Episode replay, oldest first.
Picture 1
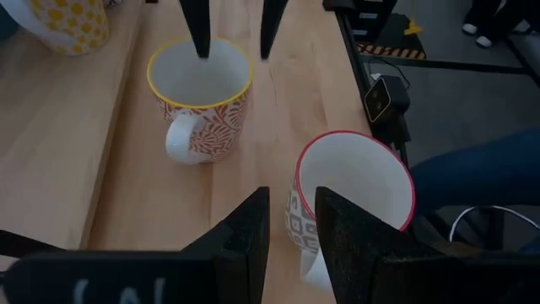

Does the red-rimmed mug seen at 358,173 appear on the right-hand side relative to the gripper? Yes
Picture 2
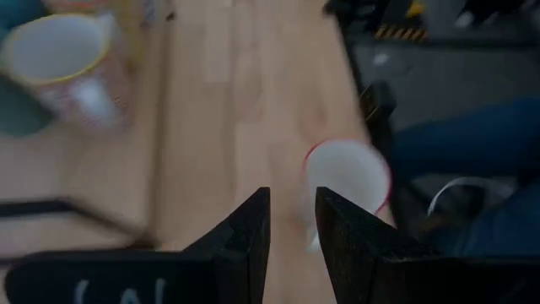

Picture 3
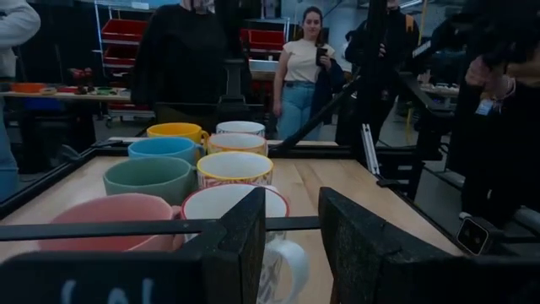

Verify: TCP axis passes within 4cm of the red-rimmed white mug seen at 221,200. No
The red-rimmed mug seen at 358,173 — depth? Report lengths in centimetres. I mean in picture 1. Depth: 20.9cm.
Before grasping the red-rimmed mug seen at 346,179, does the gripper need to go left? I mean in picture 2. No
